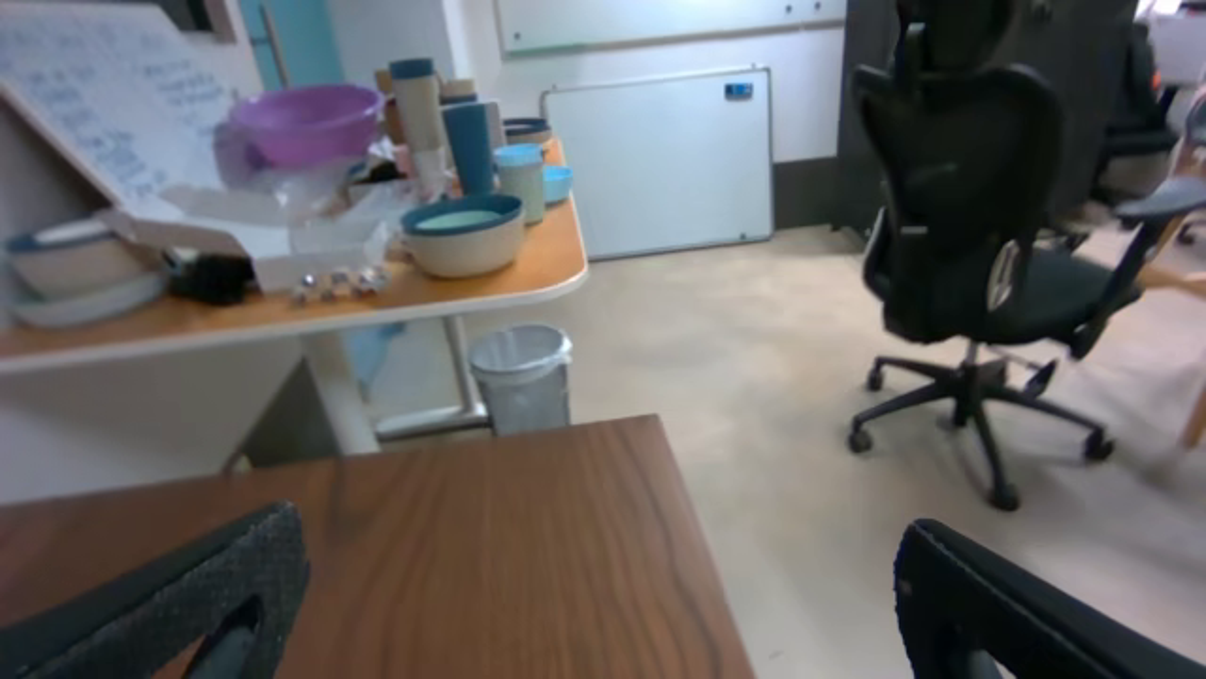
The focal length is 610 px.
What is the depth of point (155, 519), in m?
0.456
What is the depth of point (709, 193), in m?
3.031
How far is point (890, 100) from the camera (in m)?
1.078
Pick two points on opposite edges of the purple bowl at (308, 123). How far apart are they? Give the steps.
Physical size ≈ 23.1 cm
Edges: (249, 133), (376, 117)
Apparent size = √((376 - 249)² + (133 - 117)²) = 128 px
